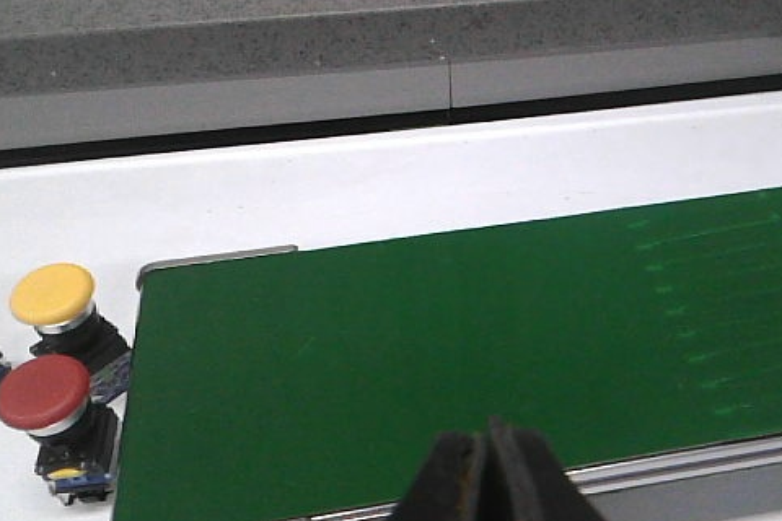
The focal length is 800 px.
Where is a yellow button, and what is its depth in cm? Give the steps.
Position in the image: (54, 292)
Edge pixels: (12, 294), (92, 294)
Apparent size = 92 - 12 = 80 px
Actual size ≈ 3.7 cm
Distance = focal length × actual size / apparent size = 800 × 3.7 / 80 = 37.0 cm
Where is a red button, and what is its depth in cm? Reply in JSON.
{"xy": [48, 386], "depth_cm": 34.8}
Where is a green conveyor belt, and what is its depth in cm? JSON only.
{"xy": [641, 329], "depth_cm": 37.5}
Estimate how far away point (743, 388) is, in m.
0.35
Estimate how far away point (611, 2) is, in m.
0.53
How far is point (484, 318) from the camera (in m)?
0.38
